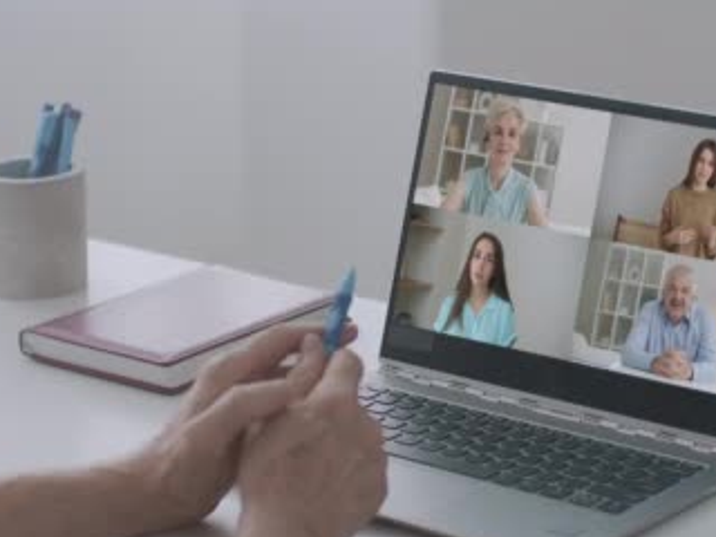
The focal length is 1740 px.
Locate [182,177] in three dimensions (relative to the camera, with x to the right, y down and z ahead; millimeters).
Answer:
(-341, -176, 3376)

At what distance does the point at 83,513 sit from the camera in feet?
3.89

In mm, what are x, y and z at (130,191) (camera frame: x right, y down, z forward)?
(-442, -150, 3390)

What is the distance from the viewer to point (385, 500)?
3.96 feet

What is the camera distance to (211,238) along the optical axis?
342 cm

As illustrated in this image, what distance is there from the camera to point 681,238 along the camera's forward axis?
51.4 inches

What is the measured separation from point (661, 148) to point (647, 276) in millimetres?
98

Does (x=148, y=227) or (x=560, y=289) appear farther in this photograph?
(x=148, y=227)

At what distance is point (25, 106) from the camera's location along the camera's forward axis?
336cm

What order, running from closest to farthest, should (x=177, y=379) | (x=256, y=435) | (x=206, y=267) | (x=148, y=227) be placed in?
(x=256, y=435) < (x=177, y=379) < (x=206, y=267) < (x=148, y=227)

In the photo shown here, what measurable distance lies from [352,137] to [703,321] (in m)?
1.90

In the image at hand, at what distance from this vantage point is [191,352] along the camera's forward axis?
147 cm

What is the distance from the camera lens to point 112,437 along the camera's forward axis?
1355 millimetres

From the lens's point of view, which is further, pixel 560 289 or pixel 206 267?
pixel 206 267

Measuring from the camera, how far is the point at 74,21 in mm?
3305

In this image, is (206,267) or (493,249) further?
(206,267)

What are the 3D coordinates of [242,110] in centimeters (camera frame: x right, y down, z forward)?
(-22, -30, 330)

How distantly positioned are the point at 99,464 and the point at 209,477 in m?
0.09

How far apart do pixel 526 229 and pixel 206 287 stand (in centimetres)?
41

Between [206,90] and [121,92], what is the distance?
0.17 m

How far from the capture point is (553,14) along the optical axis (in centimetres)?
288

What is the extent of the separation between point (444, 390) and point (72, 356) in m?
0.32

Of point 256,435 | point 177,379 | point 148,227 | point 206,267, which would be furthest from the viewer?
point 148,227
